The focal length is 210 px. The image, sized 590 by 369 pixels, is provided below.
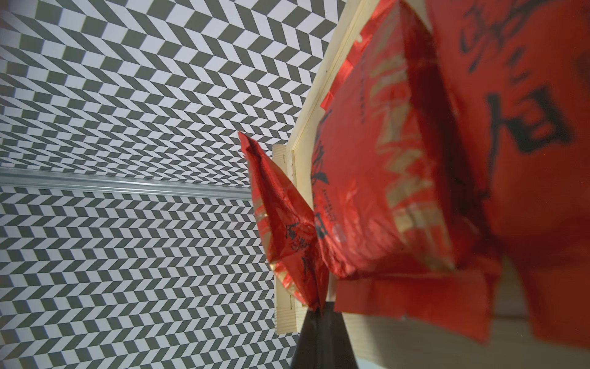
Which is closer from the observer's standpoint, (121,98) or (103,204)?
(121,98)

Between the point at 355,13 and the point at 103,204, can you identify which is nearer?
the point at 355,13

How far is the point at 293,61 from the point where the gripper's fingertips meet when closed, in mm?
341

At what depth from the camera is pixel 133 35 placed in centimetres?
27.7

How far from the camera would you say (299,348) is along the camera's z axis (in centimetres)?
6.4

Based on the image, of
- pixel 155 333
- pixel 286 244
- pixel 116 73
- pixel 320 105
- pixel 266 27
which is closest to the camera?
pixel 286 244

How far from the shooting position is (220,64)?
324 mm

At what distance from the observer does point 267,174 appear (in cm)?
10.4

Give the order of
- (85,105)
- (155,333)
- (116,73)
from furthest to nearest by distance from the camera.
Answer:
1. (155,333)
2. (85,105)
3. (116,73)

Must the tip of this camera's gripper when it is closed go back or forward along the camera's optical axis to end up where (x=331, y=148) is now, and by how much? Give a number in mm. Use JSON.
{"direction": "back", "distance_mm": 32}

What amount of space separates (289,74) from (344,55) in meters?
0.257

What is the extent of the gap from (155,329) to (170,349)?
0.195 feet

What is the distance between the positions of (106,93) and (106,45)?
9.7 centimetres

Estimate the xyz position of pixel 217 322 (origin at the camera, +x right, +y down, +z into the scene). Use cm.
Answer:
(-25.2, 34.0, 57.3)

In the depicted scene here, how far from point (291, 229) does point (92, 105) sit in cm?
49.2

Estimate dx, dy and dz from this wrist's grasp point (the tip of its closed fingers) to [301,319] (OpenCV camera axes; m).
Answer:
(-0.005, 0.038, 0.058)

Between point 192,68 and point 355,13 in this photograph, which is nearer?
point 355,13

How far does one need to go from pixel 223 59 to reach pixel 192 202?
1.510 feet

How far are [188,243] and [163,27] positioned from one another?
50.6cm

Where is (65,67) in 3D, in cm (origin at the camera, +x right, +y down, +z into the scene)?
(-35.9, -17.2, 30.6)

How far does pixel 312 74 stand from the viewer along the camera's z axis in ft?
1.156

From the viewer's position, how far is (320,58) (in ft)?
1.078

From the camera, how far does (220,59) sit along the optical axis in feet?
1.039

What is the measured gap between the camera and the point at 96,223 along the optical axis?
539mm

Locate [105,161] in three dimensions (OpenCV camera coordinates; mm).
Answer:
(-510, -72, 518)

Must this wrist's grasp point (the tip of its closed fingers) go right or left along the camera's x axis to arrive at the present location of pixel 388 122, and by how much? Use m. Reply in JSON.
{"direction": "right", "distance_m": 0.018}

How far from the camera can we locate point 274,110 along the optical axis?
1.361ft
